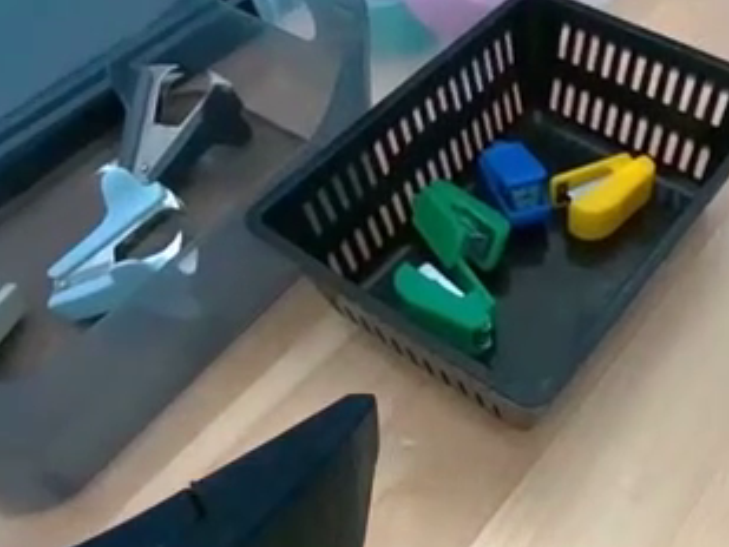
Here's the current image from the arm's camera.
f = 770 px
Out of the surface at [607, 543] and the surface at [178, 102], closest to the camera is the surface at [607, 543].
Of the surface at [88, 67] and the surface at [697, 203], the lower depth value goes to the surface at [697, 203].
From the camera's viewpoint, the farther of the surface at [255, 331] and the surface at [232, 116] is the surface at [232, 116].
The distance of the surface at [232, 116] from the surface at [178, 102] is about 23 mm.
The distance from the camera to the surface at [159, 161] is 326 mm.
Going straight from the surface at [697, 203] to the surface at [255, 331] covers 160 mm.
